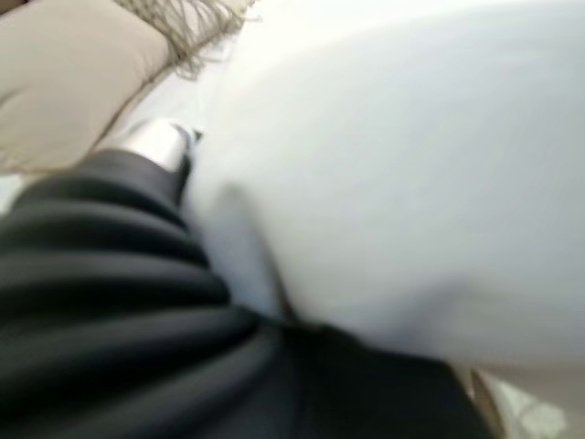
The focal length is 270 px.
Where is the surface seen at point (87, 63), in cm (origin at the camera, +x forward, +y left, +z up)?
(61.2, 40.7, 35.1)

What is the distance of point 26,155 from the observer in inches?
20.13

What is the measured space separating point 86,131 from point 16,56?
0.200 metres

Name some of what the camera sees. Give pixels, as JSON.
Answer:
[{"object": "duvet", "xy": [412, 184]}]

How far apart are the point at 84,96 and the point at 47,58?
4.14 inches

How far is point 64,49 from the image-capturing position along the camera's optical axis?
597 millimetres

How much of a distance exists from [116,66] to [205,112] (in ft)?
0.863

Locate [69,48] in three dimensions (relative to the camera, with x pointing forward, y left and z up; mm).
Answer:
(603, 444, 380)

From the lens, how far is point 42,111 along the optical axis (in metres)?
0.516

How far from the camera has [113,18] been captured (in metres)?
0.725

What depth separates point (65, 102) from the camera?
54.3 cm

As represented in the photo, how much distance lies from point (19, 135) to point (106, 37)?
349 mm

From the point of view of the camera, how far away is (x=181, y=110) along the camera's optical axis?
0.634 m

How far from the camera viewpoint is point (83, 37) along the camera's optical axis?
64.0 cm

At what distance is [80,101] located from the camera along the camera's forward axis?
56.5 centimetres
